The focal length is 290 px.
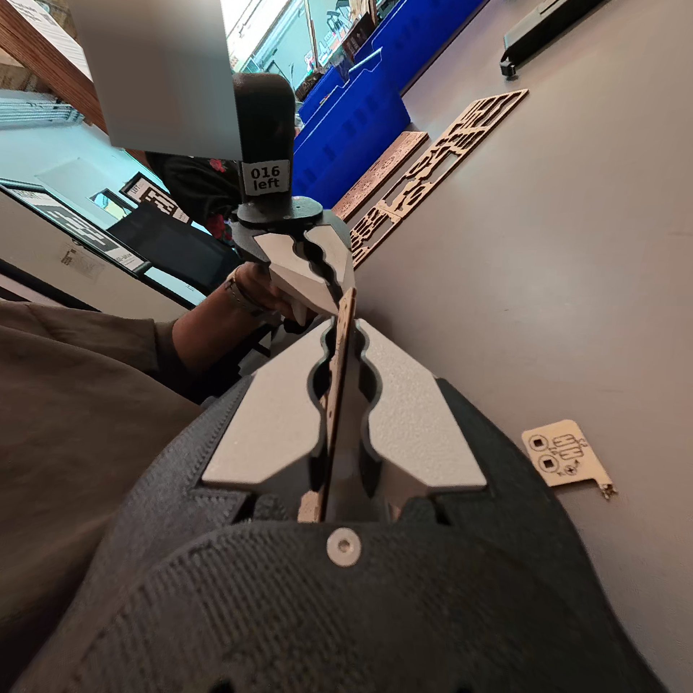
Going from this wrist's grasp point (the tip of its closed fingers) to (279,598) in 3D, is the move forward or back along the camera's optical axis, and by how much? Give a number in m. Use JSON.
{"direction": "back", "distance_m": 0.109}

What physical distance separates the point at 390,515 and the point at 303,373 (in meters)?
0.111

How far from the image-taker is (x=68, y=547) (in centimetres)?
18.4

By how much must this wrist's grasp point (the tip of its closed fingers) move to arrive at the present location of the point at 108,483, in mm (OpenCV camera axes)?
(-186, 121, 75)

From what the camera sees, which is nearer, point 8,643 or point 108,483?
point 8,643

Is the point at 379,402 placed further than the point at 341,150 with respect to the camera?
No

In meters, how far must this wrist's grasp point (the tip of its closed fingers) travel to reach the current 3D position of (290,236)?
0.107

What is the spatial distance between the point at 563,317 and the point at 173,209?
1.882m

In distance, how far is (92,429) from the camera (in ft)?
0.826

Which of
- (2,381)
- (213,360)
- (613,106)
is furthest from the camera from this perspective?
(213,360)

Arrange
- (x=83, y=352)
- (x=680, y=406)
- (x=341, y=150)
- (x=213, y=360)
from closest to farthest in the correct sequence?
(x=680, y=406), (x=83, y=352), (x=213, y=360), (x=341, y=150)

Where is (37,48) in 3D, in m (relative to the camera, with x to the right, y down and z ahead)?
(-1.313, -1.264, 1.235)

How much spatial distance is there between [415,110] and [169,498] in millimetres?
645

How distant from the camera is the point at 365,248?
0.346m

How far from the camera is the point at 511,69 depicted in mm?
316

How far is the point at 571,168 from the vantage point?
0.658ft

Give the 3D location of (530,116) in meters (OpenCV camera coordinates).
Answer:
(0.168, -0.210, 0.266)

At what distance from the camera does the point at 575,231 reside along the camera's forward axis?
6.83 inches

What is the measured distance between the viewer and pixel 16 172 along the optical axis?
2.987 meters

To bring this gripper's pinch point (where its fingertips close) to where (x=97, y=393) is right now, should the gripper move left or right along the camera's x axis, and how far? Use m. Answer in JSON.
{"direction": "left", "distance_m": 0.236}

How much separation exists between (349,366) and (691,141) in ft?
0.791

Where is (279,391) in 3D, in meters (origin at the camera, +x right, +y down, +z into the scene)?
(-0.020, 0.014, 0.088)

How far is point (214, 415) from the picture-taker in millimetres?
80

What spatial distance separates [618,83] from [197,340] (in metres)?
0.455

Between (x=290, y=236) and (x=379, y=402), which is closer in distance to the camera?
(x=379, y=402)

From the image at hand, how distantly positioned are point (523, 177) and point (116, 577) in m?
0.307

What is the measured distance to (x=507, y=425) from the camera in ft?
0.469
